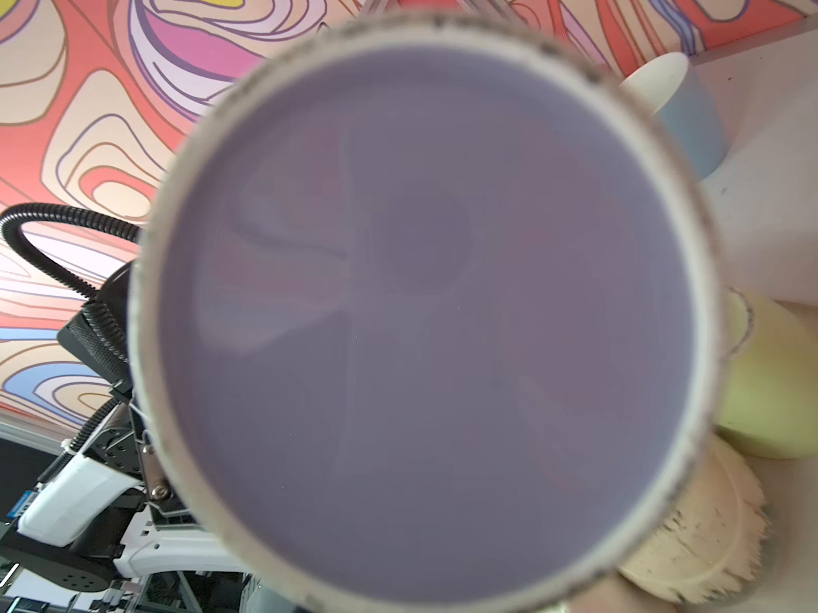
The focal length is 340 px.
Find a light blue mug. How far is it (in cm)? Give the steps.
Pixel: (665, 84)
Endpoints: (646, 63), (725, 154)
Span in the image = sqrt((725 - 646)^2 + (154 - 63)^2) = 121 px
Real span ≈ 11.4 cm
Depth = focal length * real span / span in the image = 340 * 11.4 / 121 = 32.0 cm
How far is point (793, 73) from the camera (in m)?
0.325
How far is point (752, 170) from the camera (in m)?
0.315
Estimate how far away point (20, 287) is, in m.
0.569
